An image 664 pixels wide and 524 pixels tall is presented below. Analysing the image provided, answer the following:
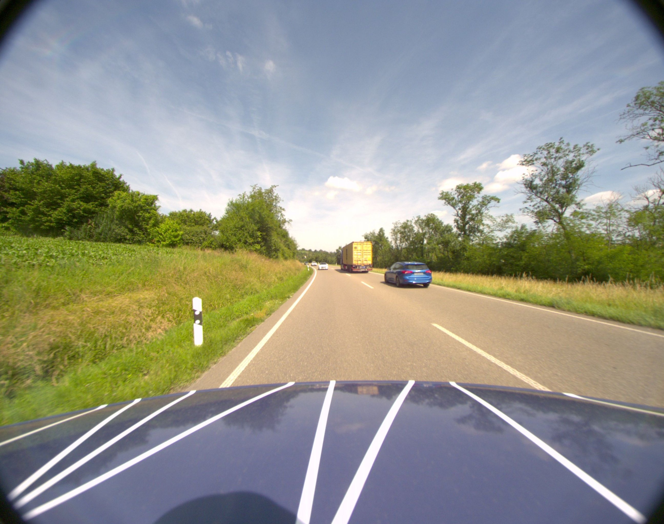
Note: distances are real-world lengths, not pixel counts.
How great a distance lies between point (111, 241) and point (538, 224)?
159 feet

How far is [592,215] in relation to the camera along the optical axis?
92.9 feet

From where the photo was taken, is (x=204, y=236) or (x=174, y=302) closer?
(x=174, y=302)

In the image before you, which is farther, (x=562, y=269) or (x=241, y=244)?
(x=562, y=269)

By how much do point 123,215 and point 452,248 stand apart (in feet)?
178

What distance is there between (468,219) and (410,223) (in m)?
17.2

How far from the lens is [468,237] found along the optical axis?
48.6 metres

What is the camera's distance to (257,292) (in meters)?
11.6

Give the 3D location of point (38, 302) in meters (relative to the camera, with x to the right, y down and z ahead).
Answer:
(-6.62, 0.86, 5.23)

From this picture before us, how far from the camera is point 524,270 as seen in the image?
113 ft

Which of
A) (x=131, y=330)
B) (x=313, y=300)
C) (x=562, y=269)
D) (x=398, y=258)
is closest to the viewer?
(x=131, y=330)

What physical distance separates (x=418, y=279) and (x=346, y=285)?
5.68 meters

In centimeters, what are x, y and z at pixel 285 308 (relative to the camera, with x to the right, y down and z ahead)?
(-175, 164, 859)

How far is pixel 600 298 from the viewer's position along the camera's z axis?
837cm

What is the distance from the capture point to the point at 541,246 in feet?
110

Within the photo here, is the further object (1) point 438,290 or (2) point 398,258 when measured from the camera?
(2) point 398,258

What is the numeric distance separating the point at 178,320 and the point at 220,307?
1.94 meters

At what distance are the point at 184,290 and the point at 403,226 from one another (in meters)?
68.9

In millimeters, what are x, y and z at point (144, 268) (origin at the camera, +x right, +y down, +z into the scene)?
(-7333, 157, 9041)

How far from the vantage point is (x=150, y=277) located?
8.68 m

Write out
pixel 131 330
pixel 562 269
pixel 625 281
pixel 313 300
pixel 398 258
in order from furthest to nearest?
pixel 398 258 > pixel 562 269 > pixel 625 281 > pixel 313 300 > pixel 131 330

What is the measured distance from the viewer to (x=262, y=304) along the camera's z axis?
9.91 m

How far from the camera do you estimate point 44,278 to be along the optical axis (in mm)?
6086
